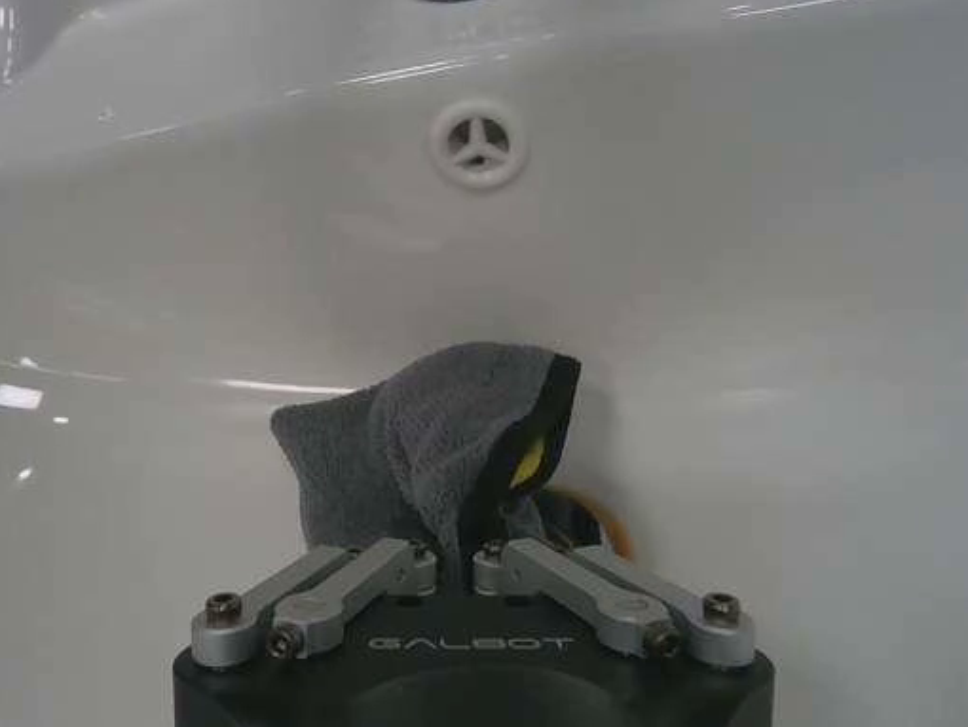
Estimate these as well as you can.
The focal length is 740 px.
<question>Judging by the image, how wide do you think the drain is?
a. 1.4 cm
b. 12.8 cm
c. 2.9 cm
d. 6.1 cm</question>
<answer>c</answer>
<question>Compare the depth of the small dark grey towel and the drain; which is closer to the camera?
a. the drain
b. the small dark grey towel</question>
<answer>b</answer>
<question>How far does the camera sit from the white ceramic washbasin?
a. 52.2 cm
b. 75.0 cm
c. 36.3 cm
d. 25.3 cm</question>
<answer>d</answer>
